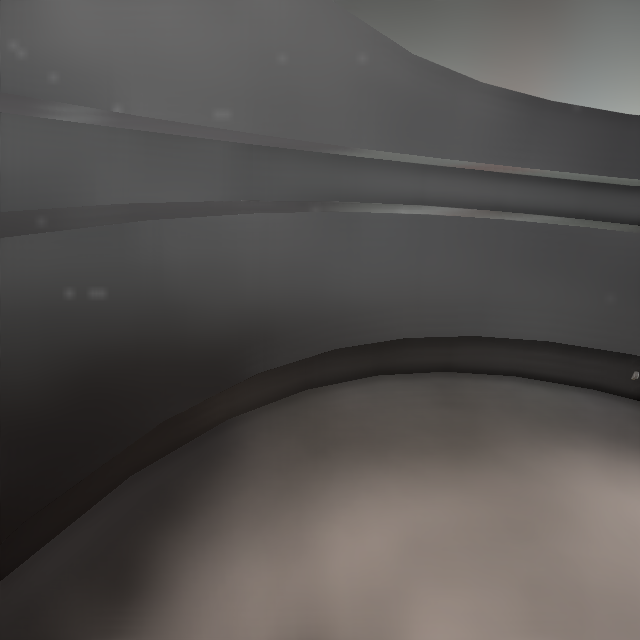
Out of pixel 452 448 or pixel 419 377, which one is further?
pixel 419 377

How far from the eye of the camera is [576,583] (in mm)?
88

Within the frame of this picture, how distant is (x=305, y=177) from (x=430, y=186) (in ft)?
0.158

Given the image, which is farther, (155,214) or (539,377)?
(539,377)

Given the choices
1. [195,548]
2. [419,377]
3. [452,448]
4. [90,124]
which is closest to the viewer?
[90,124]

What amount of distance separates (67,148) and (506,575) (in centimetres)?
12.2

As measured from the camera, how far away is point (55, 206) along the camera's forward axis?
0.204 ft

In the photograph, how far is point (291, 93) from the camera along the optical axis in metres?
0.087

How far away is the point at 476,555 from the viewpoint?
92mm

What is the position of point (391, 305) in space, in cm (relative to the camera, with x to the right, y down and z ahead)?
(2.5, -0.5, 13.5)

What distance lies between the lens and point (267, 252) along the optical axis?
0.099 meters

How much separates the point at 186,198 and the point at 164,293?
22 mm

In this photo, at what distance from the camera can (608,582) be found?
89mm

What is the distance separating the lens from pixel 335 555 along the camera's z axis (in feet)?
0.292

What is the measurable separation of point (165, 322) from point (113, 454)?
0.091 ft

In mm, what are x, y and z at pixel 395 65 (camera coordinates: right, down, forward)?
(20, -66, 101)

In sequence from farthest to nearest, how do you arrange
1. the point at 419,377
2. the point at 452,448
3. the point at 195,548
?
the point at 419,377 → the point at 452,448 → the point at 195,548

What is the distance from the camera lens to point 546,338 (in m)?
0.154

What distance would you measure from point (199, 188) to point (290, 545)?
84 millimetres

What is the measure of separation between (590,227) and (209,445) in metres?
0.149

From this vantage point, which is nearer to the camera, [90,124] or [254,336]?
[90,124]

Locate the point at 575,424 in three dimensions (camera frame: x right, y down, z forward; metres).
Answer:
(0.097, 0.040, 0.147)

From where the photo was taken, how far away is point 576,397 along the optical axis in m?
0.165
